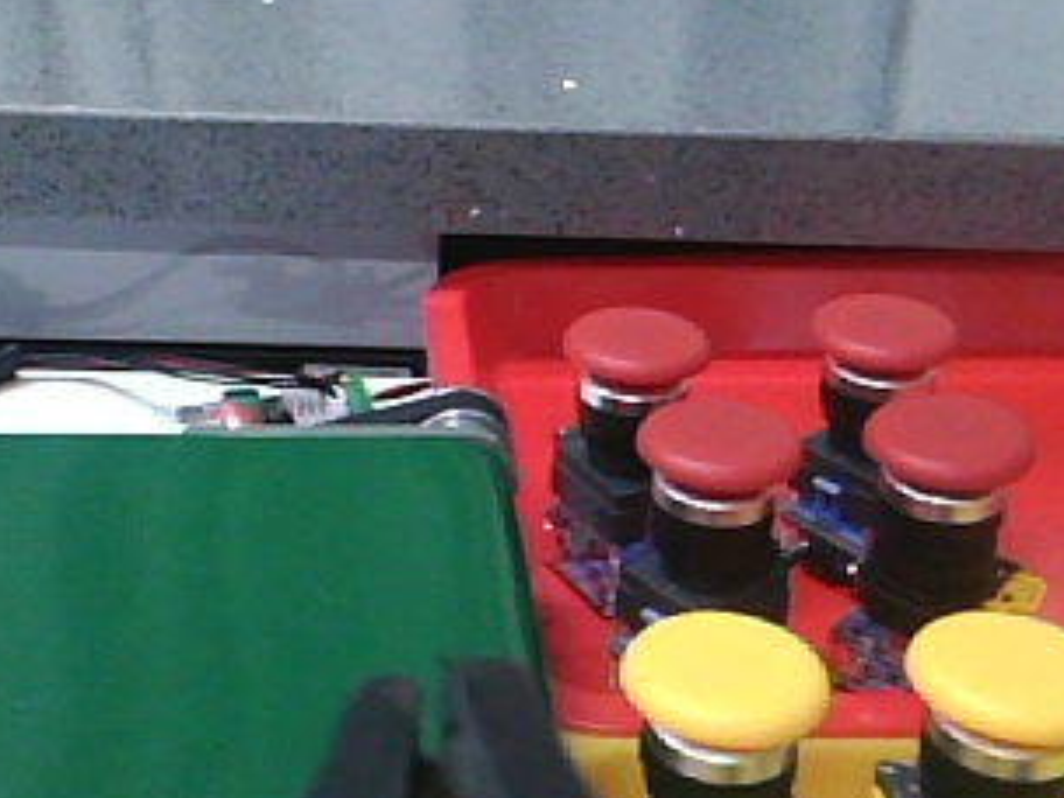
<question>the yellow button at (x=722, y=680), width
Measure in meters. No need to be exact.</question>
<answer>About 0.04 meters, judging by the image.</answer>
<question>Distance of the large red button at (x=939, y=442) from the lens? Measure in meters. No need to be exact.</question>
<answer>0.40 meters from the camera.</answer>
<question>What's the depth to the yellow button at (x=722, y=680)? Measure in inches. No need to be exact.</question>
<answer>Depth: 12 inches.</answer>
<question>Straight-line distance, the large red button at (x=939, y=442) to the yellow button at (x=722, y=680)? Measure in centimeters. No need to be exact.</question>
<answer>approx 11 centimeters</answer>
